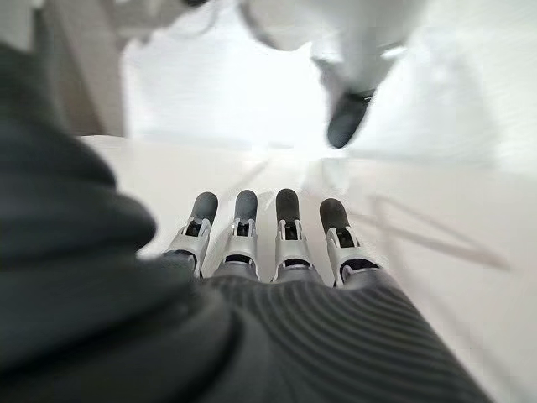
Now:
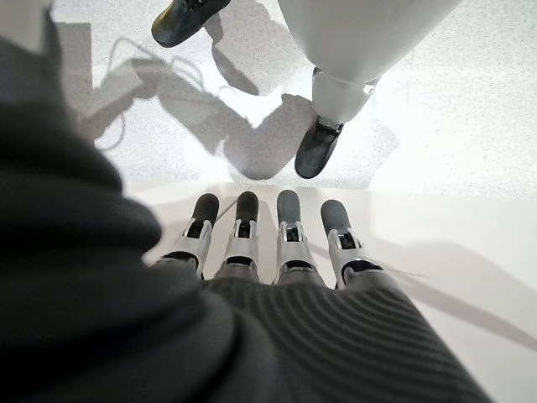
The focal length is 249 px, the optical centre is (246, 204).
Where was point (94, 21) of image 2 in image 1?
out of view
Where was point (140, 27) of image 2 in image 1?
out of view
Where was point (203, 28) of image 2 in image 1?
out of view
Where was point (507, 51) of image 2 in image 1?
out of view
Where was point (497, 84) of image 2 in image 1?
out of view
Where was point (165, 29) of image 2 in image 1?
out of view
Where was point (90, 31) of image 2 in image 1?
out of view
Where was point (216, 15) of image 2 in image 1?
out of view
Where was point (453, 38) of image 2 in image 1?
out of view
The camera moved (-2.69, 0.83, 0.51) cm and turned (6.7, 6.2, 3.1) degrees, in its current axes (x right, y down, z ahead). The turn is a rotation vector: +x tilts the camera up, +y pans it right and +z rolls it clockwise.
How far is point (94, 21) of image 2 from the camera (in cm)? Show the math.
In image 1: out of view, so can't triangulate
Depth by eye ≈ 49.9 cm
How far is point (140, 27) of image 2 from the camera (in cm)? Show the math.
In image 1: out of view, so can't triangulate
Depth by eye ≈ 49.0 cm
